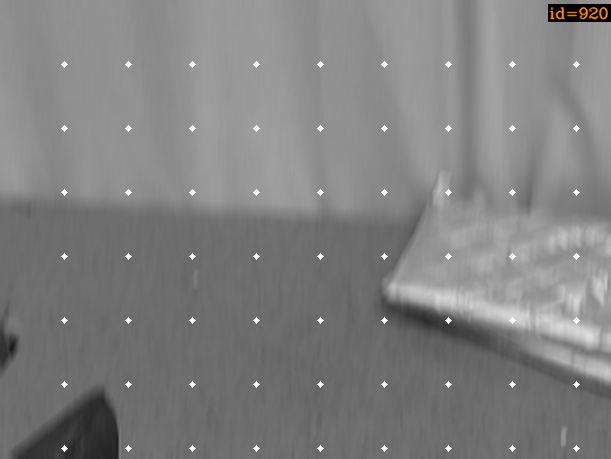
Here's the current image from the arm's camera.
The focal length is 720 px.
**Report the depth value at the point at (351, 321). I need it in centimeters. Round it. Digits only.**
53

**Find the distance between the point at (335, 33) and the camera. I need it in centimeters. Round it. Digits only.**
58

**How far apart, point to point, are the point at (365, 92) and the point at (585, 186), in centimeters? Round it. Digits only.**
21

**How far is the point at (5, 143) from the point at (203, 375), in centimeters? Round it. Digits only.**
32

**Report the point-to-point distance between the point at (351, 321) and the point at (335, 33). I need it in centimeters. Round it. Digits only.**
23

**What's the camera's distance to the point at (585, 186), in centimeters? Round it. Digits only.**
62

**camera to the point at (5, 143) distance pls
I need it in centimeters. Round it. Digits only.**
66

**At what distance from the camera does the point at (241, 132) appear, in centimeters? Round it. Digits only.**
63

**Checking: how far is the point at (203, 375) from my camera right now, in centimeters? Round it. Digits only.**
48

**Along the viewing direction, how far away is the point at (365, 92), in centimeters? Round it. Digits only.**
60

